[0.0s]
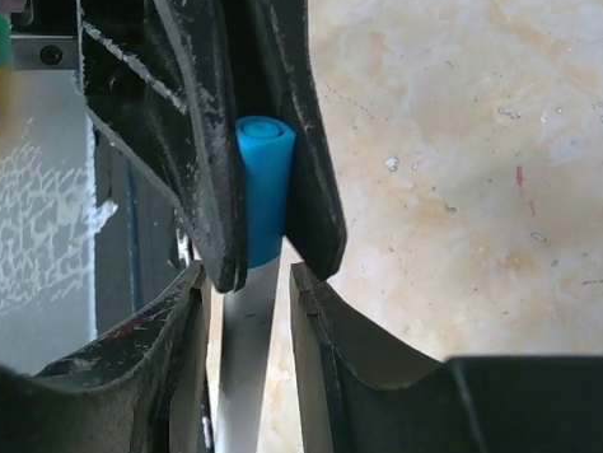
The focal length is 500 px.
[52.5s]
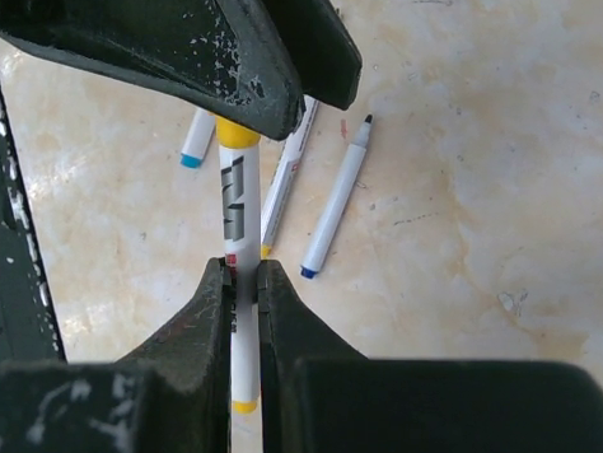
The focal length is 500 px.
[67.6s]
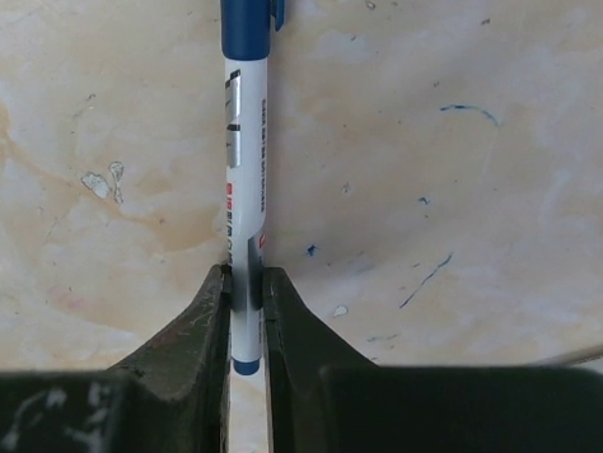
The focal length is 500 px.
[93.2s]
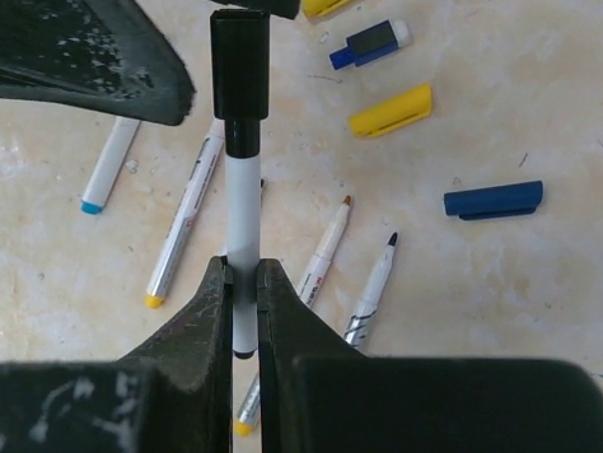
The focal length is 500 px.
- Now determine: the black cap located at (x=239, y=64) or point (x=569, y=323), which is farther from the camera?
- point (x=569, y=323)
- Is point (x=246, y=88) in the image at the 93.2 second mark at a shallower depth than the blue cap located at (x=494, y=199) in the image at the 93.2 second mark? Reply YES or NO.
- YES
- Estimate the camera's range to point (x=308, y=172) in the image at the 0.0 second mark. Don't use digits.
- ten centimetres
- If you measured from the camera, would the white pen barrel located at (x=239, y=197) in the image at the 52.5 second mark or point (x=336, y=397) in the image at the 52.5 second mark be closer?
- point (x=336, y=397) in the image at the 52.5 second mark
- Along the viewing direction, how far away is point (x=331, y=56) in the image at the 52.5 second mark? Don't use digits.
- eleven centimetres
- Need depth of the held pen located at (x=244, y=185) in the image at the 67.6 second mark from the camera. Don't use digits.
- twelve centimetres
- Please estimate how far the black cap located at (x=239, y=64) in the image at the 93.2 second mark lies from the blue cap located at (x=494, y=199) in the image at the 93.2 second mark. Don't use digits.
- sixteen centimetres
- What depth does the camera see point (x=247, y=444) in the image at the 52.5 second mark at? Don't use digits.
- twenty-eight centimetres
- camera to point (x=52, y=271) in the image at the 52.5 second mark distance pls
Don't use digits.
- thirty-three centimetres
